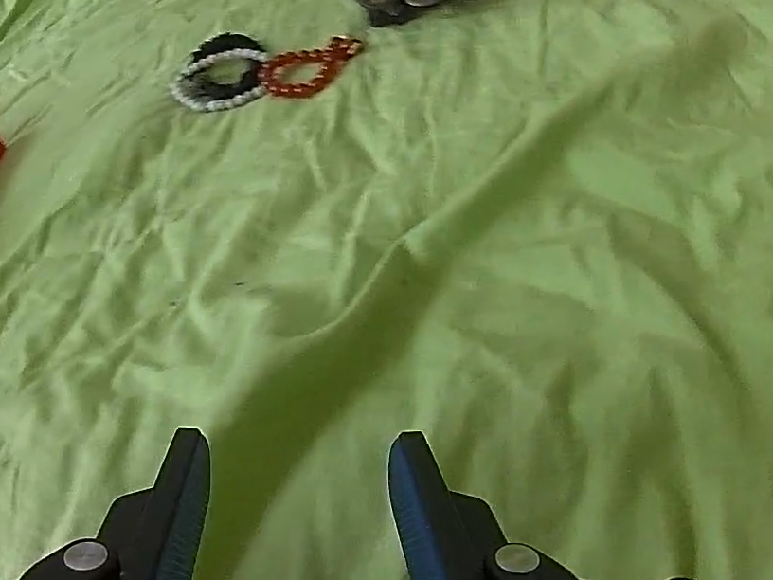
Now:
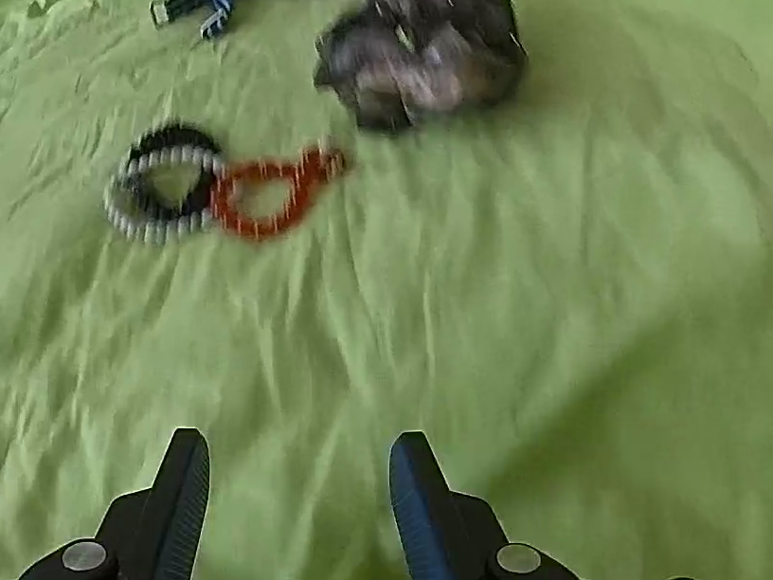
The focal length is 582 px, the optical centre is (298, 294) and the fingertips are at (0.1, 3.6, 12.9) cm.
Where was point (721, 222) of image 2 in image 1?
[647, 43]
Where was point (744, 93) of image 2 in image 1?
out of view
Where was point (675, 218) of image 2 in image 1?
[611, 45]
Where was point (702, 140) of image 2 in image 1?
[634, 0]
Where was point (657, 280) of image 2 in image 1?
[598, 79]
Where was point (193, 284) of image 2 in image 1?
[250, 131]
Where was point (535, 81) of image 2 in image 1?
out of view
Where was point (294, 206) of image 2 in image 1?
[325, 75]
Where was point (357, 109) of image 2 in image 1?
[368, 5]
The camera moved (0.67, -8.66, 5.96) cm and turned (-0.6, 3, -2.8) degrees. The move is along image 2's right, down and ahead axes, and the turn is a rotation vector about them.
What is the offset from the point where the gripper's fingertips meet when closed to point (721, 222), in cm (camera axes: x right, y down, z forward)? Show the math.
In image 1: (647, 43)
Lens distortion: too large to triangulate
Depth by eye ≈ 16.5 cm
Right of the camera ≈ 15.0 cm
Down from the camera ≈ -2.6 cm
From the fingertips = (right, down, depth) − fingertips = (15.0, -2.6, 16.5) − (0.1, 3.6, 12.9) = (14.9, -6.2, 3.6) cm
If I closed now, would that point be between the fingertips? no
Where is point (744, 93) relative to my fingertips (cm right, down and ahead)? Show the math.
In image 1: out of view, so can't triangulate
Depth by eye ≈ 20.0 cm
Right of the camera ≈ 20.8 cm
Down from the camera ≈ -9.4 cm
From the fingertips = (right, down, depth) − fingertips = (20.8, -9.4, 20.0) − (0.1, 3.6, 12.9) = (20.7, -13.0, 7.1) cm
If I closed now, would that point be between the fingertips? no
